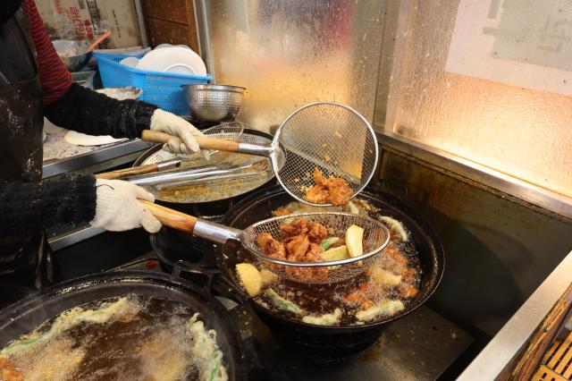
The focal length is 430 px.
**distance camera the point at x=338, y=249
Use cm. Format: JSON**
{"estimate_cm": 77.9}

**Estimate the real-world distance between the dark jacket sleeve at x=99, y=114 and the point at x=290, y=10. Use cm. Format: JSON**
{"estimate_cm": 53.5}

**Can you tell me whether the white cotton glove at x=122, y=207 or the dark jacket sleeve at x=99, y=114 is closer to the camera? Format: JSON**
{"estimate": "white cotton glove"}

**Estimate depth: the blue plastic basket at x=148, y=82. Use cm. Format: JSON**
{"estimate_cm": 134.1}

